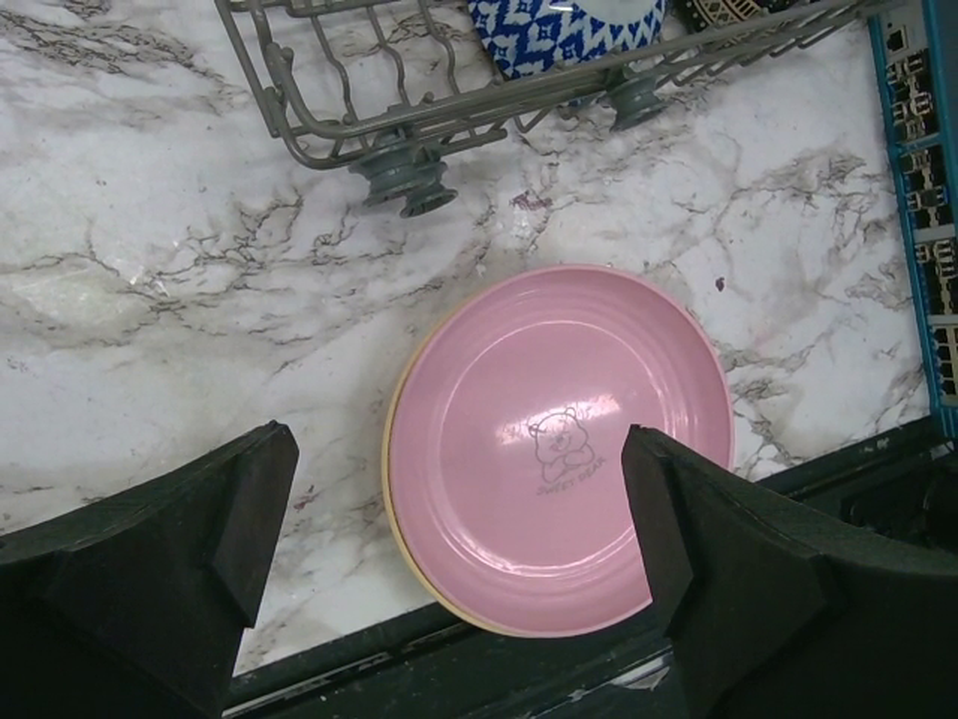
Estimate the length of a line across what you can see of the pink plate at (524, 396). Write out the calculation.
Actual span ≈ 19.8 cm
Edge pixels: (459, 610), (644, 283)
Span in the image = sqrt((644 - 459)^2 + (610 - 283)^2) = 376 px
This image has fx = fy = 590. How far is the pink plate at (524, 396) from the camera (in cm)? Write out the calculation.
Depth = focal length * actual span / span in the image = 590 * 19.8 / 376 = 31.1 cm
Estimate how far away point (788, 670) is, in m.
0.075
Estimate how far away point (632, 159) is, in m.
0.364
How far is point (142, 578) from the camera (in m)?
0.086
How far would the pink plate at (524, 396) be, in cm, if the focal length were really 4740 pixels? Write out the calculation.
Depth = focal length * actual span / span in the image = 4740 * 19.8 / 376 = 249.6 cm
